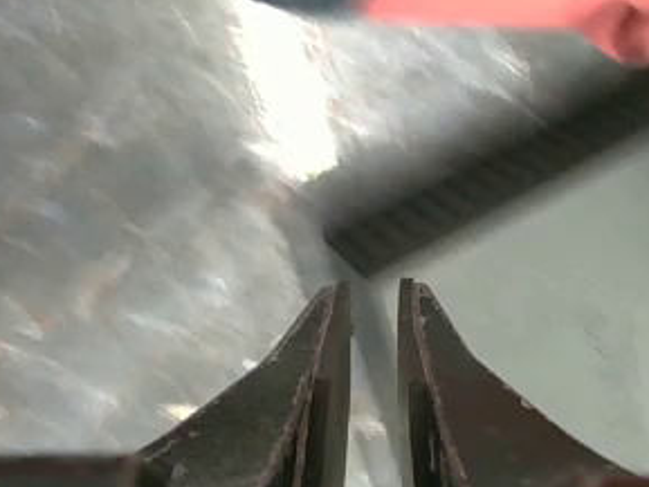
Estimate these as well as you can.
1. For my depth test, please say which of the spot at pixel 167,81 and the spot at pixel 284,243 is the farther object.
the spot at pixel 284,243
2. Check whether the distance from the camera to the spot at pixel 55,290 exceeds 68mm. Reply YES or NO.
YES
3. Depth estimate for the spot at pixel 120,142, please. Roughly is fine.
155mm
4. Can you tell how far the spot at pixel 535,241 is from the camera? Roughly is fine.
174mm
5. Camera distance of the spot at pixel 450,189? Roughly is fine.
183mm
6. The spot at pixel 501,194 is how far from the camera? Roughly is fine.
178mm
